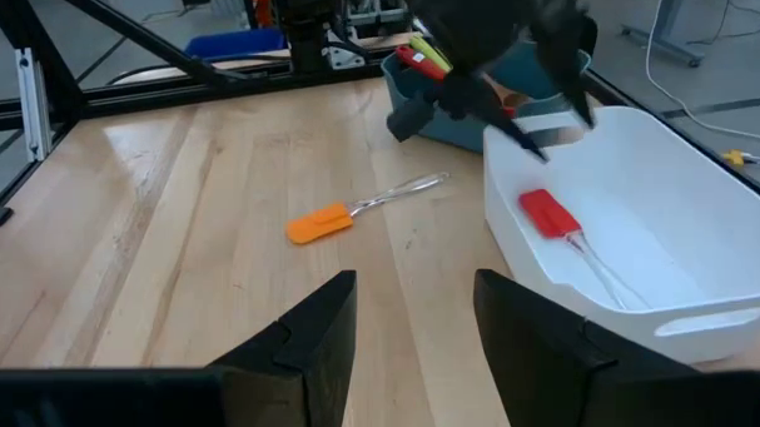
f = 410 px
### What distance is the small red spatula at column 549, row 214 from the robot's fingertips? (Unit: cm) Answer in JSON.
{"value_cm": 27.5}

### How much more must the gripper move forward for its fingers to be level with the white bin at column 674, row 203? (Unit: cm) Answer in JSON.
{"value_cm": 18.9}

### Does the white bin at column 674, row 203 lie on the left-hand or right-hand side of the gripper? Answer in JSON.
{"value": "right"}

